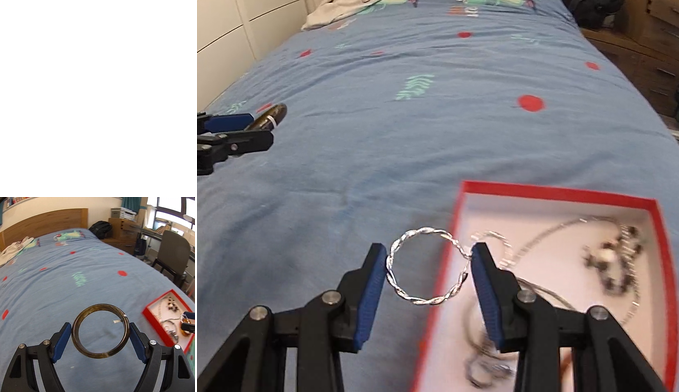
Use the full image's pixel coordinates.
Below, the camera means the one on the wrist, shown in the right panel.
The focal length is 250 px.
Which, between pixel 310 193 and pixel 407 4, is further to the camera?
pixel 407 4

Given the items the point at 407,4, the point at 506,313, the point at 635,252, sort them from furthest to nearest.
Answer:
the point at 407,4 → the point at 635,252 → the point at 506,313

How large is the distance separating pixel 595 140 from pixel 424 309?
0.301 metres

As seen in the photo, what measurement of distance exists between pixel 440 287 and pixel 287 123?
0.397 m

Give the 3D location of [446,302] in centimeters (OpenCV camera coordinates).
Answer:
(0.8, 8.8, 19.5)

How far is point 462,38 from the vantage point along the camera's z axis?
0.573 m

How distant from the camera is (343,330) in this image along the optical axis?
68 millimetres

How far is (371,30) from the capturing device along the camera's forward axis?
0.725 metres

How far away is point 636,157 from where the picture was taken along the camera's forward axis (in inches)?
10.51

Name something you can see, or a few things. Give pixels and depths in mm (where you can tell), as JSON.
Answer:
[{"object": "red jewelry box", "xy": [552, 192], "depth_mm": 212}, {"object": "twisted silver bangle", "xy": [420, 302]}, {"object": "white garment", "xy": [354, 4], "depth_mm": 972}]

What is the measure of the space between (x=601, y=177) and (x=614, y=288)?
0.445ft

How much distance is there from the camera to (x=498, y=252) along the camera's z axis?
0.218 m

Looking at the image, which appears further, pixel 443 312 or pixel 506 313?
pixel 443 312

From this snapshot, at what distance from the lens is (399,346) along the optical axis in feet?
0.561

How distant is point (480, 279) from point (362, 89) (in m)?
0.433

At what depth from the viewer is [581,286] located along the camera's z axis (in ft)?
0.608

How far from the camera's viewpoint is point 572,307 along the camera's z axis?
17.6 cm

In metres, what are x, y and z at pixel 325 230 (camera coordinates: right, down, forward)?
(-0.116, 0.037, 0.240)
